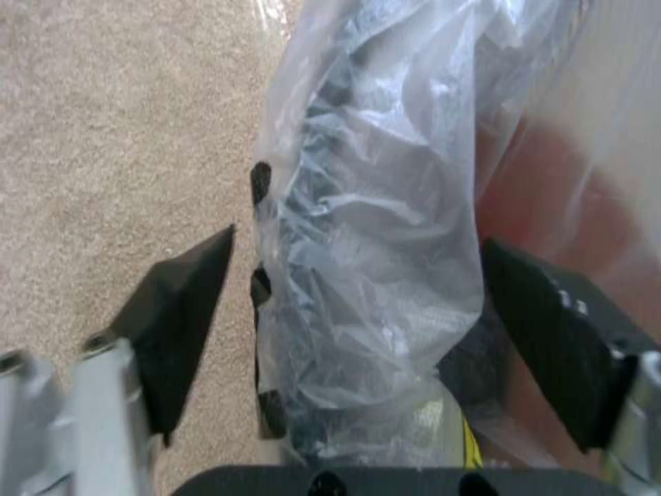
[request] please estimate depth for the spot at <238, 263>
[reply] Around 307mm.
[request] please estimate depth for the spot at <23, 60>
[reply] Around 313mm.
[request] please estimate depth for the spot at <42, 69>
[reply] Around 313mm.
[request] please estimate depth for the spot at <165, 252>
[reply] Around 300mm.
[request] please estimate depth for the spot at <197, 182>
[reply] Around 313mm.
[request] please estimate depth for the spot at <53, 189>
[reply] Around 295mm.
